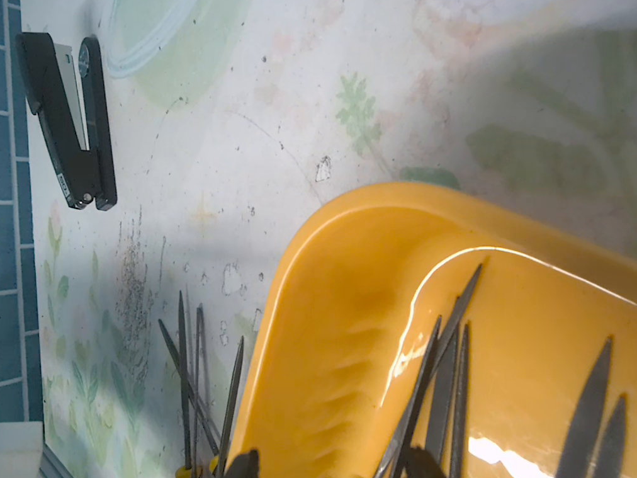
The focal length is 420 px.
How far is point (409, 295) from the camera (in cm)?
16.7
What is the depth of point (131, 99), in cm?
35.7
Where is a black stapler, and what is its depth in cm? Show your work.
Location: (44, 59)
Edge pixels: (56, 44), (83, 207)
Size in the image = √((83 − 56)² + (207 − 44)²) = 165 px
Real size ≈ 14.1 cm
Distance = focal length × real size / size in the image = 420 × 14.1 / 165 = 35.9 cm
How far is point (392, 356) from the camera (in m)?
0.17
